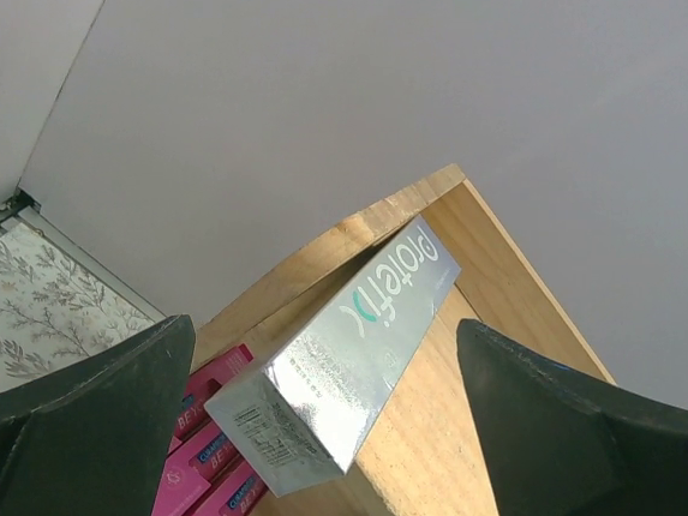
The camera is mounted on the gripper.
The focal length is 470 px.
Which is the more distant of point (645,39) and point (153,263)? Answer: Point (153,263)
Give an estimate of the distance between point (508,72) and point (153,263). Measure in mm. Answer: Approximately 494 millimeters
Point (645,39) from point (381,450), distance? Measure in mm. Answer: Approximately 387 millimeters
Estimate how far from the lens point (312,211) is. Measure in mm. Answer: Approximately 539 millimeters
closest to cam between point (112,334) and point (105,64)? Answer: Point (105,64)
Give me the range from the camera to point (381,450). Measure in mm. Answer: Approximately 214 millimeters
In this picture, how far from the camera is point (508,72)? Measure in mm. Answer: Approximately 422 millimeters
